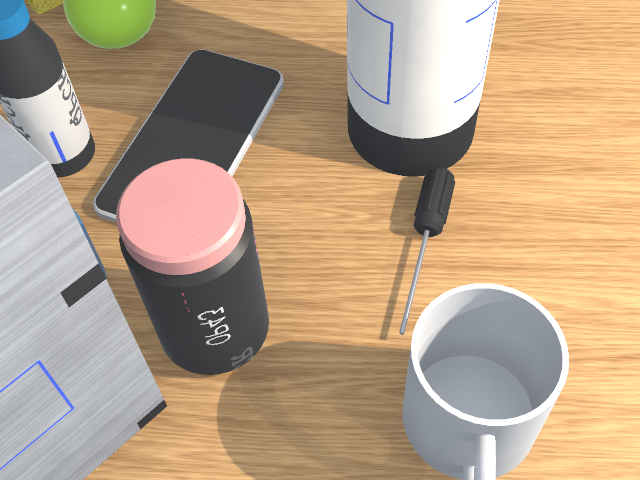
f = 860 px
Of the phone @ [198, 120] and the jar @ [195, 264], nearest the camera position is the jar.
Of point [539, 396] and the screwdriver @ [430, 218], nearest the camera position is point [539, 396].
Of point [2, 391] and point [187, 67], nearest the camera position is point [2, 391].
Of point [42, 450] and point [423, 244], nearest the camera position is point [42, 450].
